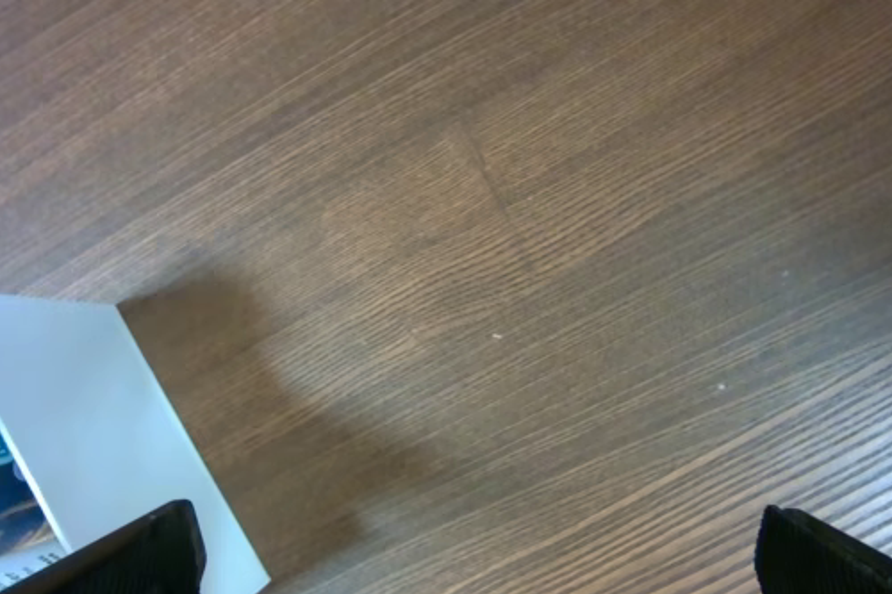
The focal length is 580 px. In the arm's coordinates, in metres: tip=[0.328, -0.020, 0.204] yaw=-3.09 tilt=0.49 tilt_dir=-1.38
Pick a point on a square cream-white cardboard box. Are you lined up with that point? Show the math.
Square cream-white cardboard box: pixel (49, 355)
Spot straight below the gripper: (525, 406)
Gap right in the picture ≈ -0.225 m
Gap up in the picture ≈ 0.026 m
Picture right, in the arm's axes = (cos(yaw), sin(yaw)) = (cos(-3.09), sin(-3.09)) = (-0.999, -0.052)
Picture up, in the arm's axes = (-sin(yaw), cos(yaw)) = (0.052, -0.999)
Move = gap right · picture right + gap up · picture up = -0.225 · (-0.999, -0.052) + 0.026 · (0.052, -0.999) = (0.226, -0.014) m
New position = tip + move = (0.328, -0.020) + (0.226, -0.014) = (0.554, -0.034) m
Length of the move = √(0.226² + (-0.014)²) = 0.226 m
Lined up (within 0.02 m)? 0.226 ≥ 0.02, so no
